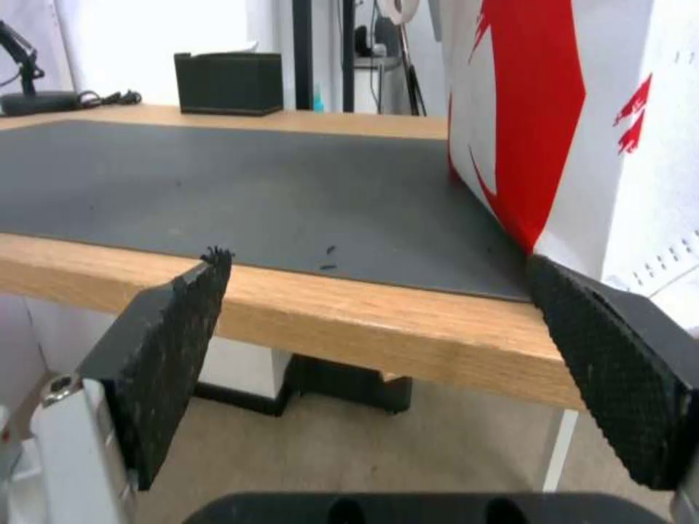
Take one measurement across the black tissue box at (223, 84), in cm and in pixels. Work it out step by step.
Actual span ≈ 22.6 cm
Endpoints: (178, 84), (282, 84)
Apparent span = 282 − 178 = 104 px
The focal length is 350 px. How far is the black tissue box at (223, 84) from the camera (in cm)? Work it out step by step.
Depth = focal length × actual span / apparent span = 350 × 22.6 / 104 = 76.1 cm
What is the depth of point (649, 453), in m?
0.076
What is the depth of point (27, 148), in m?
0.546
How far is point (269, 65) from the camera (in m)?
0.770
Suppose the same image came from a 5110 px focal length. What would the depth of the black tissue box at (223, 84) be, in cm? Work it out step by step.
Depth = focal length × actual span / apparent span = 5110 × 22.6 / 104 = 1110.4 cm
